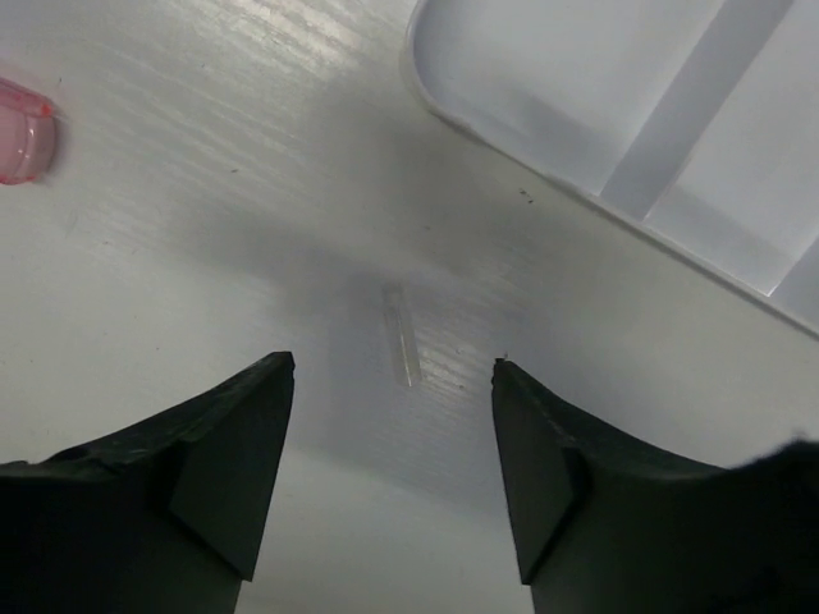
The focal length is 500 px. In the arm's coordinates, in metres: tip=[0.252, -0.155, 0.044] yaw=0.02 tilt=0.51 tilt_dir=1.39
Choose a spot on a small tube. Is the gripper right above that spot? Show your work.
Small tube: at (397, 314)
Spot straight below the gripper: (382, 322)
Gap right in the image ≈ 0.005 m
Gap up in the image ≈ 0.003 m
Image right, in the arm's axes = (cos(yaw), sin(yaw)) = (cos(0.02), sin(0.02)) = (1.000, 0.020)
Image up, in the arm's axes = (-sin(yaw), cos(yaw)) = (-0.020, 1.000)
Move = gap right * image right + gap up * image up = 0.005 * (1.000, 0.020) + 0.003 * (-0.020, 1.000) = (0.005, 0.003) m
New position = tip + move = (0.252, -0.155) + (0.005, 0.003) = (0.257, -0.152) m
Distance to move = sqrt(0.005^2 + 0.003^2) = 0.006 m
Lined up (within 0.02 m)? 0.006 < 0.02, so yes
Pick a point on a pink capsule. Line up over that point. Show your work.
Pink capsule: at (27, 122)
Spot straight below the gripper: (382, 322)
Gap right in the image ≈ -0.102 m
Gap up in the image ≈ 0.067 m
Image right, in the arm's axes = (cos(yaw), sin(yaw)) = (cos(0.02), sin(0.02)) = (1.000, 0.020)
Image up, in the arm's axes = (-sin(yaw), cos(yaw)) = (-0.020, 1.000)
Move = gap right * image right + gap up * image up = -0.102 * (1.000, 0.020) + 0.067 * (-0.020, 1.000) = (-0.103, 0.065) m
New position = tip + move = (0.252, -0.155) + (-0.103, 0.065) = (0.149, -0.090) m
Distance to move = sqrt((-0.103)^2 + 0.065^2) = 0.122 m
Lined up before moving (within 0.02 m)? 0.122 >= 0.02, so no
